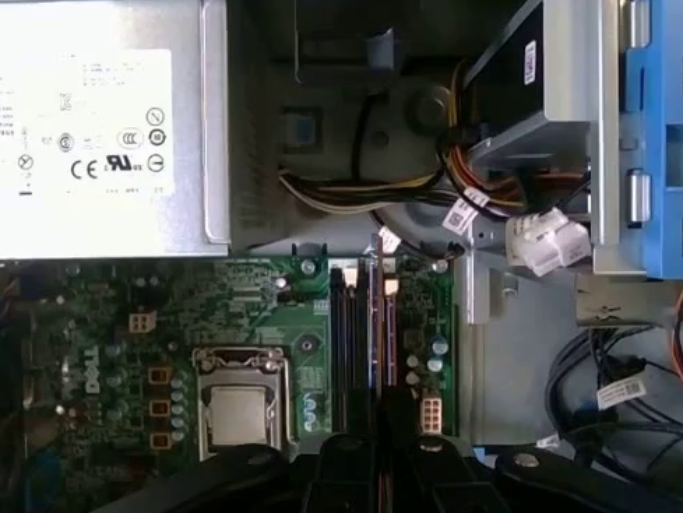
### What's the z-distance of point [28, 427] from the camera?
Options: 18.7 centimeters | 30.6 centimeters
30.6 centimeters

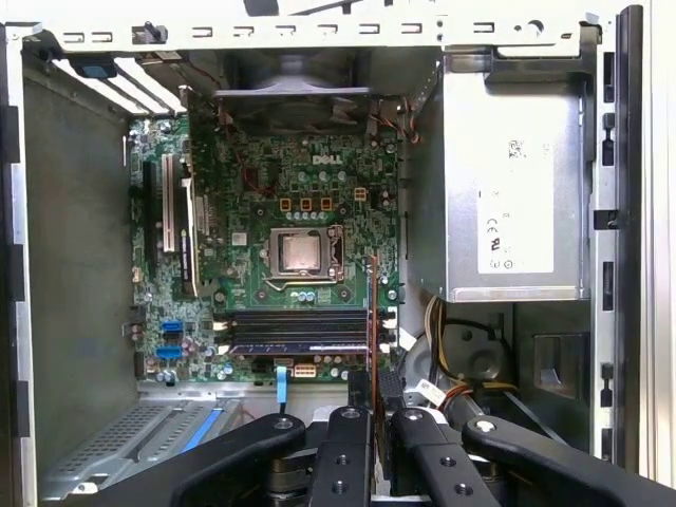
### What's the z-distance of point [512, 57] from the camera?
Options: 22.1 centimeters | 63.8 centimeters | 13.0 centimeters | 37.5 centimeters
22.1 centimeters

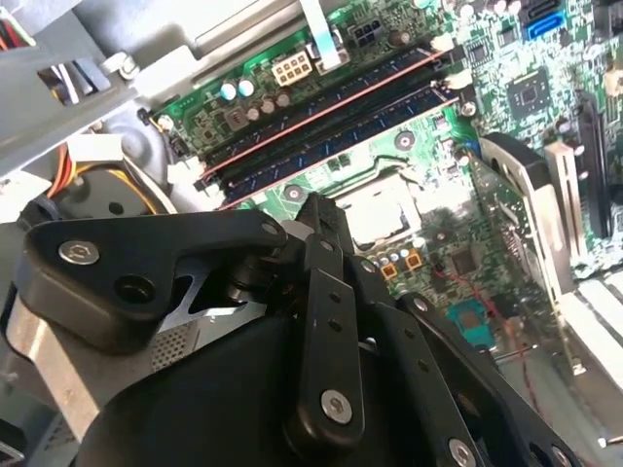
### What's the z-distance of point [99, 354] from the camera?
Options: 3.8 centimeters | 6.5 centimeters
6.5 centimeters

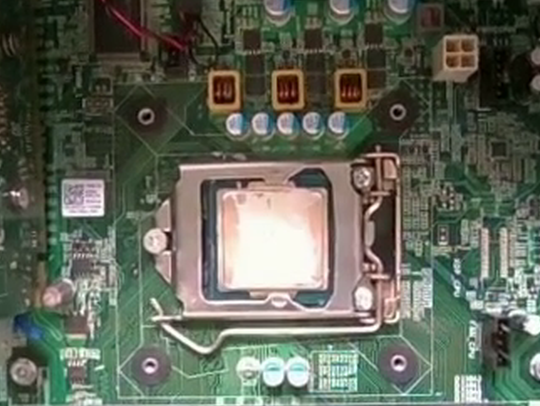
### What's the z-distance of point [195, 338] from the camera?
Options: 19.7 centimeters | 2.3 centimeters | 9.6 centimeters | 4.7 centimeters
19.7 centimeters

